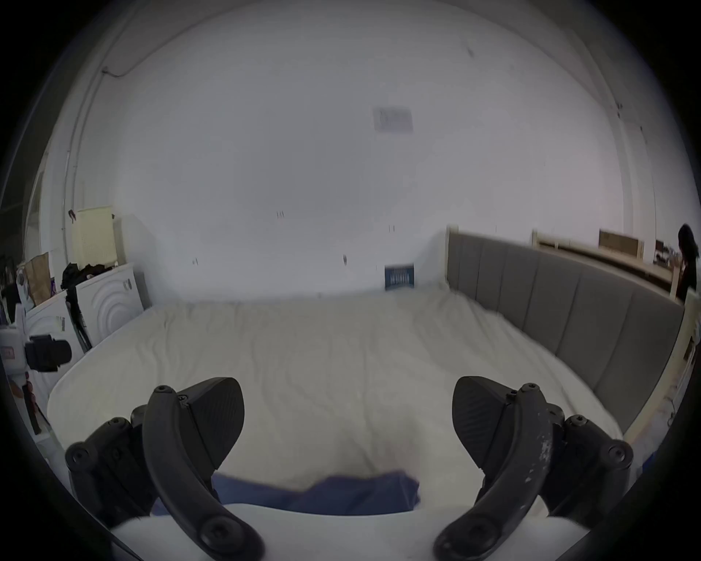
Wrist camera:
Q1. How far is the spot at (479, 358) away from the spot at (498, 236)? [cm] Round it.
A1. 106 cm

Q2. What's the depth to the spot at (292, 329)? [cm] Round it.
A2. 78 cm

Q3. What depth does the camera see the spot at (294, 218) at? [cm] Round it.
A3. 108 cm

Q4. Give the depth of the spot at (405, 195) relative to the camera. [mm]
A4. 1073 mm

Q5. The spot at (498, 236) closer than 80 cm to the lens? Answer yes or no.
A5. no

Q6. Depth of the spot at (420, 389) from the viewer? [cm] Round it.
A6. 44 cm

